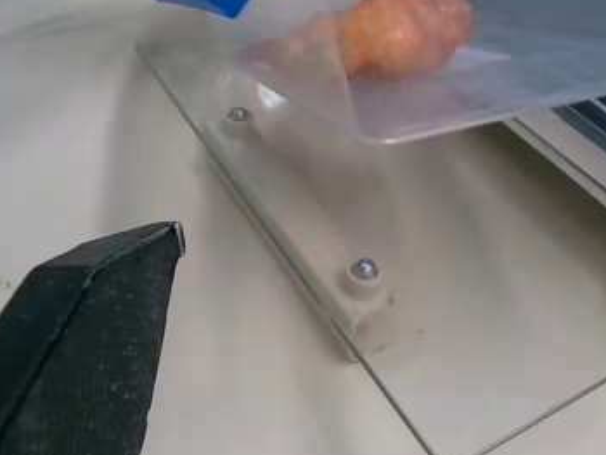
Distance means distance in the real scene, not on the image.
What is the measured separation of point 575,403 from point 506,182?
12.1cm

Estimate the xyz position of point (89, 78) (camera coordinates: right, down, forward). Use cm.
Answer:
(-11.1, -7.8, 37.1)

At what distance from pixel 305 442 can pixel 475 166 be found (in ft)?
0.55

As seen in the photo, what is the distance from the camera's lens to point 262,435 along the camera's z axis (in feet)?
0.71

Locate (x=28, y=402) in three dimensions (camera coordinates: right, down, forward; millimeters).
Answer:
(-23, 15, 63)

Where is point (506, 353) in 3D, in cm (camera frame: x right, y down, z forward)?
(7.3, 4.6, 24.2)

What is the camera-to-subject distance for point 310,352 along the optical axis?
0.791 feet

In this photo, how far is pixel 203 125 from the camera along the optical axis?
33.7cm

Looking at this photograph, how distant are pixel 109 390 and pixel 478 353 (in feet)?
0.61

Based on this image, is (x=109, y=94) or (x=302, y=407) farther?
(x=109, y=94)

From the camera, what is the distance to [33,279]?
0.08 meters

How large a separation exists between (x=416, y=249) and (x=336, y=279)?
50 millimetres

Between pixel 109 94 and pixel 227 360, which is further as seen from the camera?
pixel 109 94

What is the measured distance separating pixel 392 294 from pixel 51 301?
7.79 inches

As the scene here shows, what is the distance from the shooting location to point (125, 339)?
0.08m

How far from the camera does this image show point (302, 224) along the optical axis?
0.881 feet

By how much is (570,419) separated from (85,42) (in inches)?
12.76

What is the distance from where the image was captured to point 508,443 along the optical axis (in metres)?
0.21

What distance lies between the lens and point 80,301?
0.07 m

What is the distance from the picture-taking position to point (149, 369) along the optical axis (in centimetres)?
9.1
